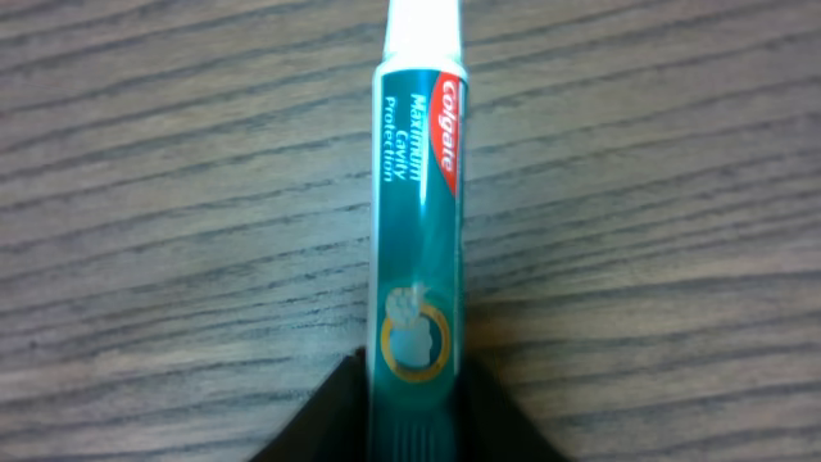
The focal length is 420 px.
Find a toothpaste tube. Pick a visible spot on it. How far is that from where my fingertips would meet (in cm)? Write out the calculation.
Where the fingertips would meet: pixel (405, 382), depth ~ 9.5 cm
Toothpaste tube: pixel (420, 77), depth ~ 8.2 cm
Ahead = object depth - fingertip depth = 8.2 - 9.5 = -1.3 cm
Right of the fingertips ~ 0.3 cm
Down from the fingertips ~ -6.5 cm
Straight-line distance = sqrt(ahead**2 + right**2 + down**2) = sqrt((-1.3)**2 + 0.3**2 + (-6.5)**2) = 6.6 cm
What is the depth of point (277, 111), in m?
0.11
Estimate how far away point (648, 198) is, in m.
0.11
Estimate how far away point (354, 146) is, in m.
0.11
